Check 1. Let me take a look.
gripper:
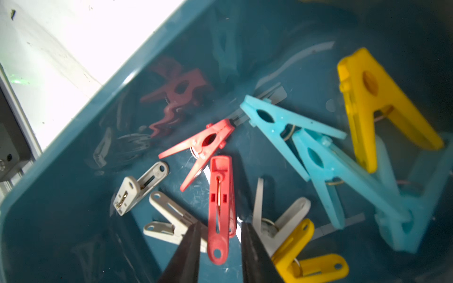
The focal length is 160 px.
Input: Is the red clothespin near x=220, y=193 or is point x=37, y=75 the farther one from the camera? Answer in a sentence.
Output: Point x=37, y=75 lies farther out.
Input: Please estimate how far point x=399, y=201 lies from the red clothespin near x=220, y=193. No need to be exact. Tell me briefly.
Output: Approximately 9 centimetres.
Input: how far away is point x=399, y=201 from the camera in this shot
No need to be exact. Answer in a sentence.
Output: Its depth is about 7 centimetres.
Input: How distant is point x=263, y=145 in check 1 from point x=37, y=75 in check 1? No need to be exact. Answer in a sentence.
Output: They're about 22 centimetres apart.
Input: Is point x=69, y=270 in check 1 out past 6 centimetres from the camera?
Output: Yes
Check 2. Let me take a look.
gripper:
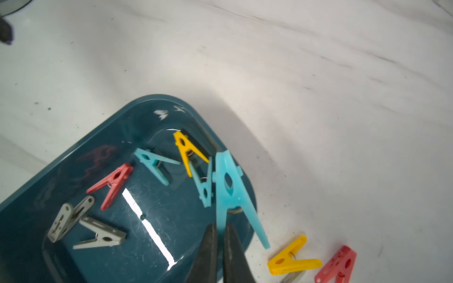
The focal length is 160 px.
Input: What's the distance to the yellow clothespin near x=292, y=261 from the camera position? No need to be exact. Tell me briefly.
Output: Close to 18 centimetres.
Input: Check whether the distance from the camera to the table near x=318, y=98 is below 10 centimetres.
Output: No
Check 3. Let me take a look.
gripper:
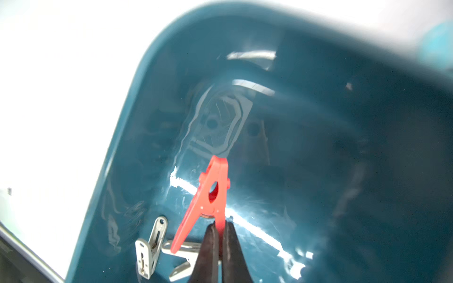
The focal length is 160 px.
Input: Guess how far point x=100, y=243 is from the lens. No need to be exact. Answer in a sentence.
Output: I'd say 12 centimetres.
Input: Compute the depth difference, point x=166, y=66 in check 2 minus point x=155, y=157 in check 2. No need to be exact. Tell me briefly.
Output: 3 centimetres.
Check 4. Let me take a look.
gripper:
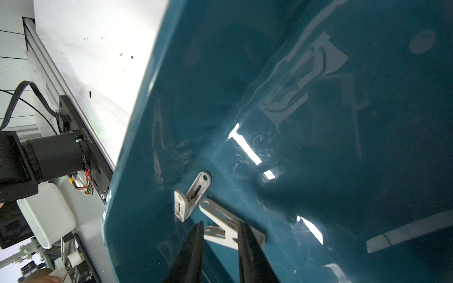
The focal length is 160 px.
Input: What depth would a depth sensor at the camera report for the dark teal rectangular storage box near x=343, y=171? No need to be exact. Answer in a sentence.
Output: The camera is 8 centimetres from the dark teal rectangular storage box near x=343, y=171.
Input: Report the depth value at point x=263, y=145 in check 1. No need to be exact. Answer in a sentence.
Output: The depth is 10 centimetres.
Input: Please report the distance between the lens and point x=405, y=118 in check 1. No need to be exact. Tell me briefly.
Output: 7 centimetres, roughly.
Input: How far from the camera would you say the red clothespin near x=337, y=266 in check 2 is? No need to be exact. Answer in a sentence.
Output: Its depth is about 18 centimetres.
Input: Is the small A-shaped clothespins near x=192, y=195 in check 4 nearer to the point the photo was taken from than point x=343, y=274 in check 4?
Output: No
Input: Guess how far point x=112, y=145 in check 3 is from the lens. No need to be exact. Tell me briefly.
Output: Around 9 centimetres.
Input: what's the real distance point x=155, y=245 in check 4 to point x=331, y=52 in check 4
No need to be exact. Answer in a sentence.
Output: I get 18 centimetres.
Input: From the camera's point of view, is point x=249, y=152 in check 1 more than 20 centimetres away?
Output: No
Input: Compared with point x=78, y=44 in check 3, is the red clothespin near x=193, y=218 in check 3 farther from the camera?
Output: No
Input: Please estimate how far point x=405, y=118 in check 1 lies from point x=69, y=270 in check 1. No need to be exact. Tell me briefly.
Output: About 21 centimetres.
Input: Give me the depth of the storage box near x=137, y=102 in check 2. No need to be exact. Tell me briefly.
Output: Roughly 15 centimetres from the viewpoint.
